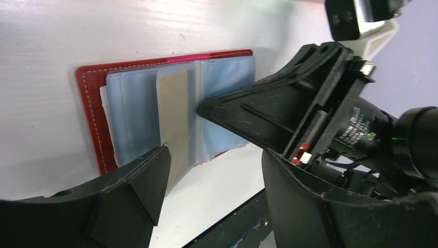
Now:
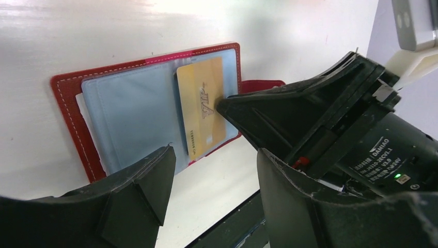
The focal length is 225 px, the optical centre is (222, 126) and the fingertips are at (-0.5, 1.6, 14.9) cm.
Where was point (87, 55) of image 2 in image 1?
[114, 48]
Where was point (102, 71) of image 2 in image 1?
[126, 65]
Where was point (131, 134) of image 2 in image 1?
[147, 130]
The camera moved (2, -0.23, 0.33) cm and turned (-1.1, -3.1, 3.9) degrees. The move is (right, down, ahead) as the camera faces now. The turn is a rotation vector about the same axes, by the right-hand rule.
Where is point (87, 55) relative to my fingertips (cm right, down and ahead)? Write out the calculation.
Match in image 1: (114, 48)
Lens distortion: small
With the camera's turn undone = (114, 48) rotated by (1.1, 3.1, -3.9) degrees = (123, 52)
Shift in x = 123 - 87 = 36 px
Pixels from centre = 123 - 222 = -99 px
Depth = (focal length * move right - pixels from centre * move ahead) / shift = (225 * 2 - (-99) * 0.33) / 36 = (450 - (-32.67)) / 36 = 482.67 / 36 = 13.4 cm
Right of the camera = (x - centre x) * depth / focal length = (87 - 222) * 13.4 / 225 = -8.0 cm
Down from the camera = (y - centre y) * depth / focal length = (55 - 126) * 13.4 / 225 = -4.2 cm
From the fingertips = (right, down, depth) - fingertips = (-8.0, -4.2, 13.4) - (-0.5, 1.6, 14.9) = (-7.5, -5.8, -1.5) cm
Between the fingers? no
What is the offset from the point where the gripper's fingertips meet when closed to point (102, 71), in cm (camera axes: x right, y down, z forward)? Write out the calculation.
Match in image 1: (126, 65)
Lens distortion: small
With the camera's turn undone = (126, 65) rotated by (1.1, 3.1, -3.9) degrees = (136, 68)
Shift in x = 136 - 102 = 34 px
Pixels from centre = 136 - 222 = -86 px
Depth = (focal length * move right - pixels from centre * move ahead) / shift = (225 * 2 - (-86) * 0.33) / 34 = (450 - (-28.38)) / 34 = 478.38 / 34 = 14.1 cm
Right of the camera = (x - centre x) * depth / focal length = (102 - 222) * 14.1 / 225 = -7.5 cm
Down from the camera = (y - centre y) * depth / focal length = (71 - 126) * 14.1 / 225 = -3.4 cm
From the fingertips = (right, down, depth) - fingertips = (-7.5, -3.4, 14.1) - (-0.5, 1.6, 14.9) = (-7.0, -5.0, -0.8) cm
Between the fingers? no
